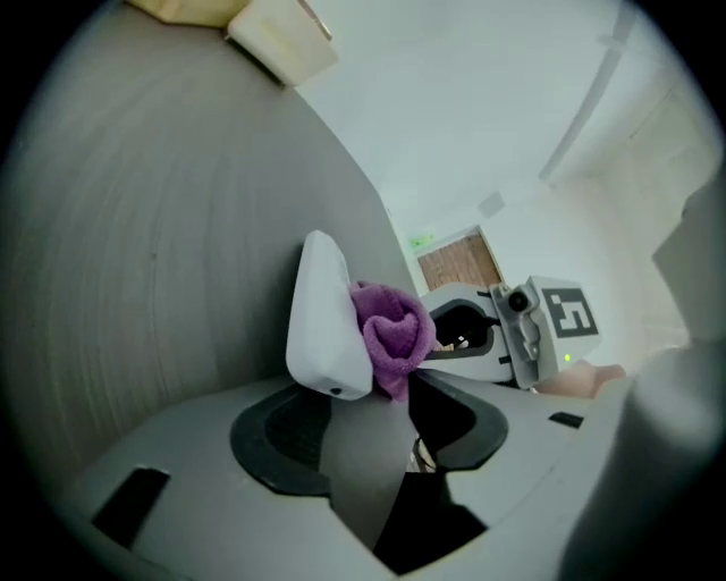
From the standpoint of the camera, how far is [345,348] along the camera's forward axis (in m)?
0.073

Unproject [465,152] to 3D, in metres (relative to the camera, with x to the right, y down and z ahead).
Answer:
(0.503, -0.687, 0.663)

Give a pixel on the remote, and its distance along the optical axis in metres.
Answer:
(322, 318), 0.072 metres

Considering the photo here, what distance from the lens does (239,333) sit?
0.242ft

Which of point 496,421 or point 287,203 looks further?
point 287,203

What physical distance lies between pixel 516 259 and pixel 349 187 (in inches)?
64.99

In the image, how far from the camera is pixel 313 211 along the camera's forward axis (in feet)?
0.600

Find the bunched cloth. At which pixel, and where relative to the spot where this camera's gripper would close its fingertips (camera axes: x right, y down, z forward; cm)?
(393,330), offset (0.6, -3.1, -2.3)

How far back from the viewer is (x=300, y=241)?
0.144 meters

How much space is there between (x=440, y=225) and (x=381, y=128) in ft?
3.700

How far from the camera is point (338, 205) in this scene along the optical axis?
10.23 inches

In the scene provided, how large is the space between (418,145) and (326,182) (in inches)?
24.70

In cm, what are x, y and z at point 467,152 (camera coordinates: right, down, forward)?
(51.9, -69.3, 66.4)

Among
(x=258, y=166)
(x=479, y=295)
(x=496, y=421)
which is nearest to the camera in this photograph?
(x=496, y=421)

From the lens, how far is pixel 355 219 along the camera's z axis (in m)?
0.314

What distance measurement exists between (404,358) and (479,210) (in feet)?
5.534

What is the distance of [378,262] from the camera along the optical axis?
34.4 cm

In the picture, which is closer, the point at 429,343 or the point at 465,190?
the point at 429,343

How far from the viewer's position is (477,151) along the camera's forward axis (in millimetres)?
659
